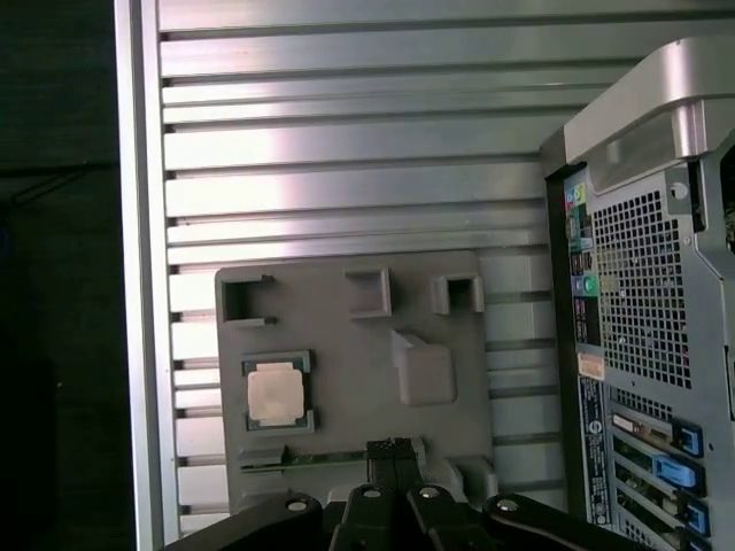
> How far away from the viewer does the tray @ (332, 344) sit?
approx. 37.3 cm
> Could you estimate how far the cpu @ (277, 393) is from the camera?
approx. 35.6 cm
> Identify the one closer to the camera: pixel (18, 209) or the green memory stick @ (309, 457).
the green memory stick @ (309, 457)
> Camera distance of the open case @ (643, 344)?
approx. 28.0 cm
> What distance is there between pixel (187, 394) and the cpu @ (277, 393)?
approx. 8.2 cm
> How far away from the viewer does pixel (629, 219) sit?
approx. 28.5 cm
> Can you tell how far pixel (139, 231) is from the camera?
approx. 38.0 cm
